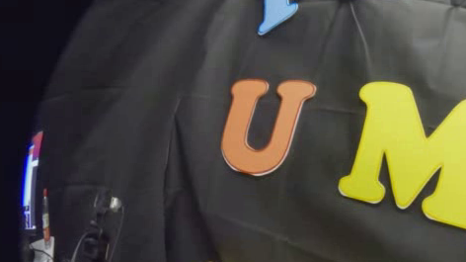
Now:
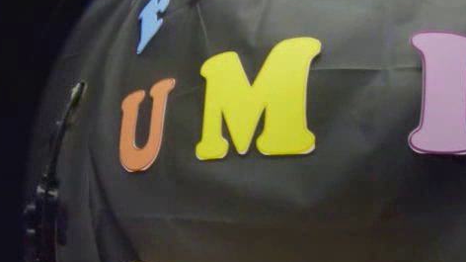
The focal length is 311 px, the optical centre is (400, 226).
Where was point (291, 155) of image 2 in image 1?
[458, 228]
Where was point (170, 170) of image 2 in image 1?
[294, 189]
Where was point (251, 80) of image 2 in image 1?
[427, 130]
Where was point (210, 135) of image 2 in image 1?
[363, 173]
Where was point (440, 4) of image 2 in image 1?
out of view
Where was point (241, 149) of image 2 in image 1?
[401, 203]
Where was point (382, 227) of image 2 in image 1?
out of view
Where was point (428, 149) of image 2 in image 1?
out of view
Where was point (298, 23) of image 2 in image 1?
out of view
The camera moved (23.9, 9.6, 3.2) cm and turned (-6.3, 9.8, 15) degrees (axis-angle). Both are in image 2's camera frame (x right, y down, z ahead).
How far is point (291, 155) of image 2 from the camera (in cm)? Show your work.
In image 1: (458, 228)
Lens distortion: too large to triangulate
Estimated depth ≈ 68.0 cm
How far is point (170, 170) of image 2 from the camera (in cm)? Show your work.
In image 1: (294, 189)
Lens distortion: too large to triangulate
Estimated depth ≈ 71.4 cm
